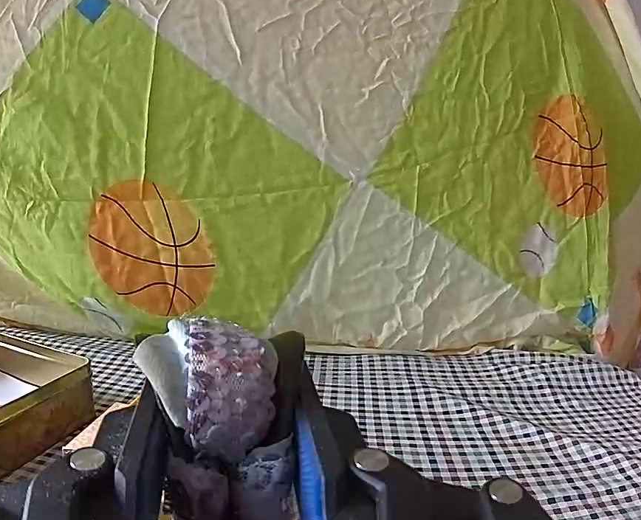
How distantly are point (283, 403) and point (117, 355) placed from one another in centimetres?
45.1

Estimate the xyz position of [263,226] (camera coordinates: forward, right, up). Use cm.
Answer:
(50.1, -6.3, 3.8)

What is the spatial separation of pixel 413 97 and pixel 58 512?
526 mm

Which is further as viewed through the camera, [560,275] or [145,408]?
[560,275]

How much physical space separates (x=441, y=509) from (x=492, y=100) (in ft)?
1.767

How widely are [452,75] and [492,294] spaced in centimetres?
26.8

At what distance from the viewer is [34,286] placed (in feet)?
1.648

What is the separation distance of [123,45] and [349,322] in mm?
425

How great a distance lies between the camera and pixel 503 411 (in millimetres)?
400

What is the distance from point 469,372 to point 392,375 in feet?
0.306

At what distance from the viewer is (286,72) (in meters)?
0.484

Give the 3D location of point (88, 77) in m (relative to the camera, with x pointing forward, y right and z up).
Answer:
(0.454, -0.266, 0.220)

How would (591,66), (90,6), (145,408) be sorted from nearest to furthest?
(145,408) < (90,6) < (591,66)

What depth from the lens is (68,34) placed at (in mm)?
443

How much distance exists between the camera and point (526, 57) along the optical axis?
51.2cm

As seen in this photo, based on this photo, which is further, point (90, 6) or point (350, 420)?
point (90, 6)

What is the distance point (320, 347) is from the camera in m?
0.536

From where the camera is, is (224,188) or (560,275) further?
(560,275)

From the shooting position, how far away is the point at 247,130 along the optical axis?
1.596 feet

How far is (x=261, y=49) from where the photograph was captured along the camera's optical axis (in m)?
0.477

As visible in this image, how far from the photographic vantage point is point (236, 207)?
0.495 meters

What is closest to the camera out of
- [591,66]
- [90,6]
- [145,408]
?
[145,408]

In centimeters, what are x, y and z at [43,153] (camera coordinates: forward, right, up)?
(45.8, -32.6, 13.1)
